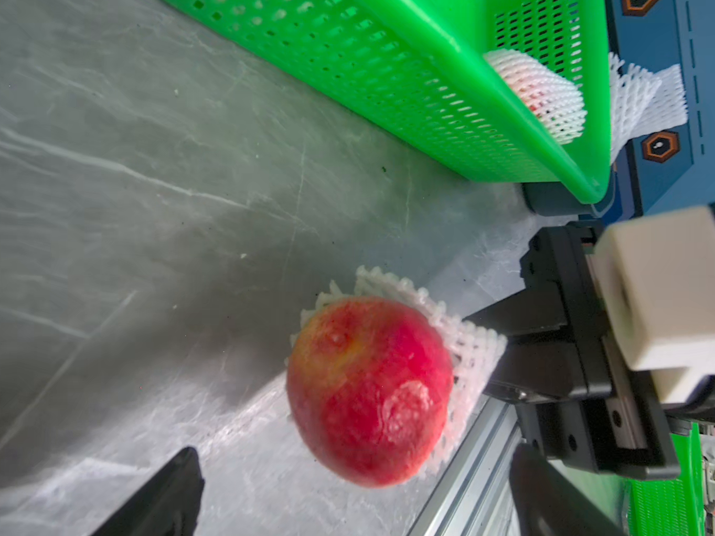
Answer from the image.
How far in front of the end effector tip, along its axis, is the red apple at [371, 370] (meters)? 0.017 meters
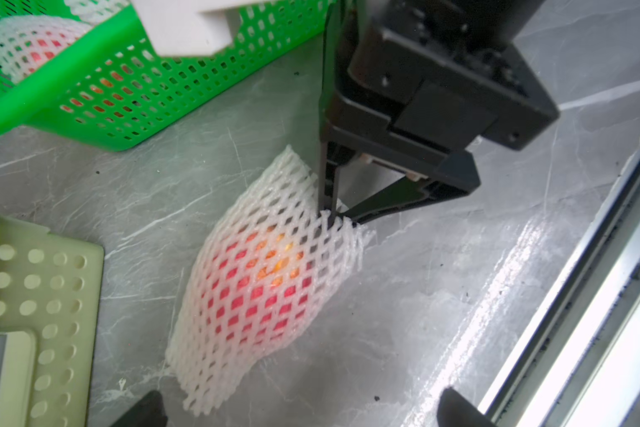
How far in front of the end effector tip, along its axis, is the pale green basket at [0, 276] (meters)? 0.069 meters
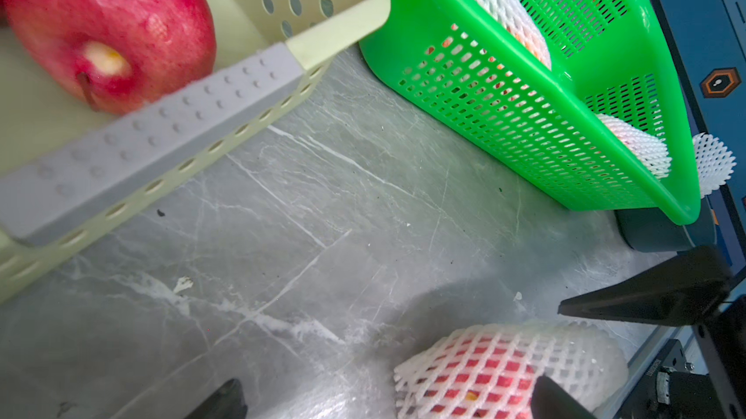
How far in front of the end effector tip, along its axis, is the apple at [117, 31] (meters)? 0.051 meters
